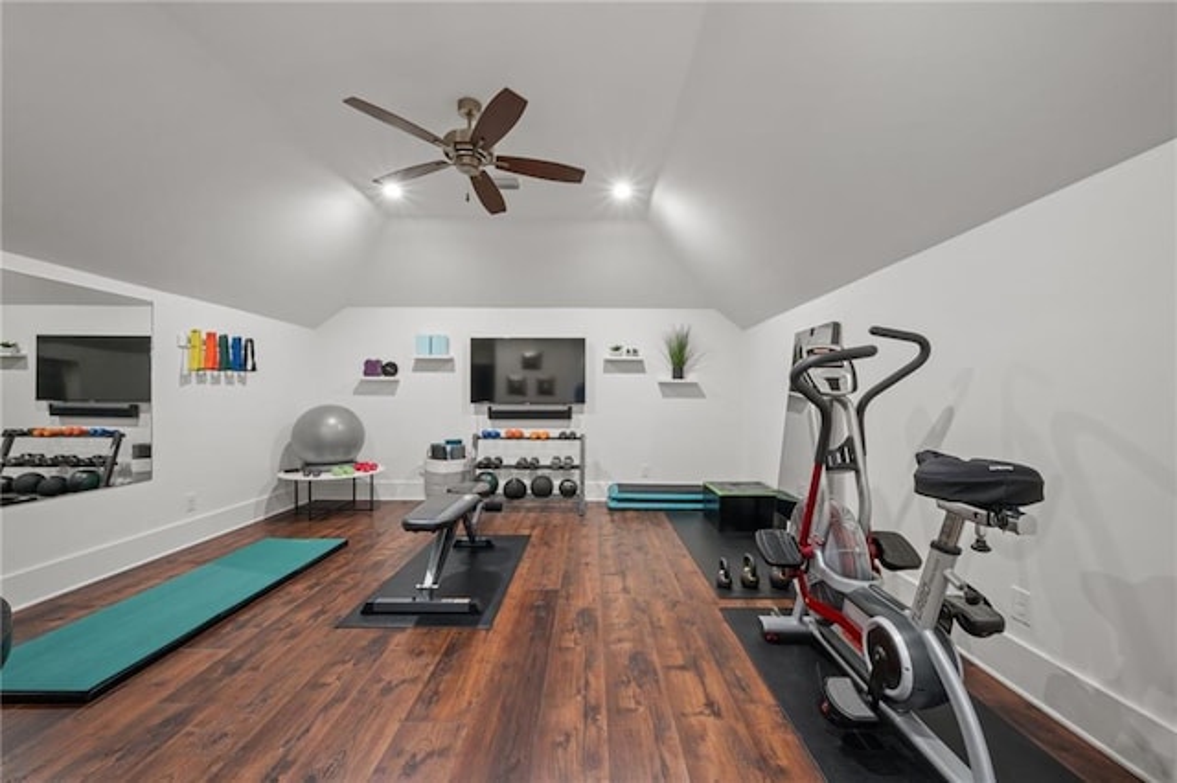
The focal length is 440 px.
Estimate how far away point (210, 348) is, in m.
3.820
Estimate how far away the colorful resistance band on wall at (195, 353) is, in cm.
368.8
